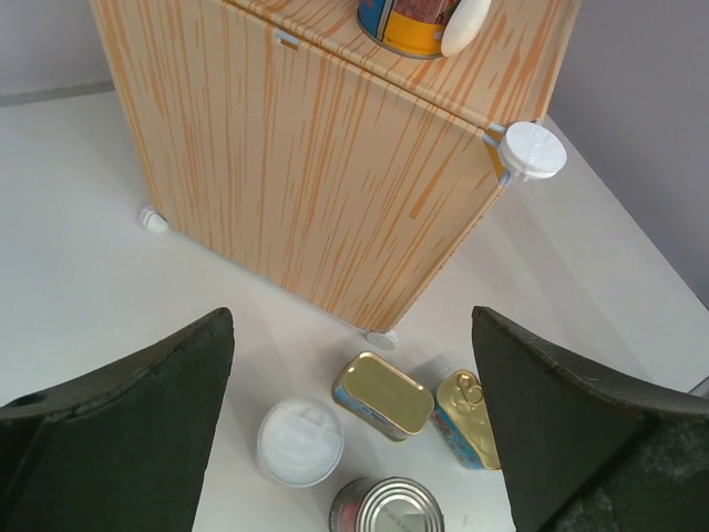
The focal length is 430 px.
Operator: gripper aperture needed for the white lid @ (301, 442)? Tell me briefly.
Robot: Just about 64 millimetres.
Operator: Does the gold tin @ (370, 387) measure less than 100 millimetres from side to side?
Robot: yes
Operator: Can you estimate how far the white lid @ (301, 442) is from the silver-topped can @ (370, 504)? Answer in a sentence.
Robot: They're about 73 millimetres apart.
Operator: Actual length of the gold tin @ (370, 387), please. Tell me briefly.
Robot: Best guess, 98 millimetres.
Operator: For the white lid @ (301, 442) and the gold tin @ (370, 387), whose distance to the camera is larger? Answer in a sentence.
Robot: My answer is the gold tin.
